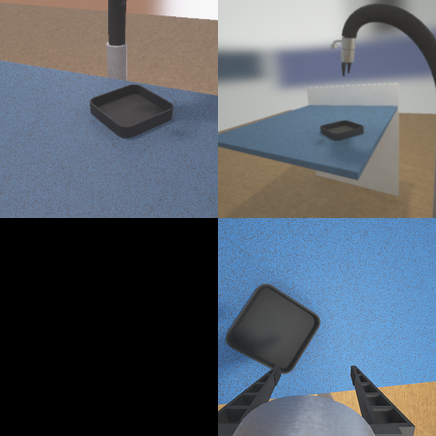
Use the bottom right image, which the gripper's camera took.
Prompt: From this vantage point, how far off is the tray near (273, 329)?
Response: ~0.420 meters

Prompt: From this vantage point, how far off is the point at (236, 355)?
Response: ~0.406 meters

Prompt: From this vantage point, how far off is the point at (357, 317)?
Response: ~0.475 meters

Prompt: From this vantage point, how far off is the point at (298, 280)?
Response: ~0.431 meters

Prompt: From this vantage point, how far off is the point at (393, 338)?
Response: ~0.506 meters

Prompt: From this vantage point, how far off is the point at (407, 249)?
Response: ~0.500 meters

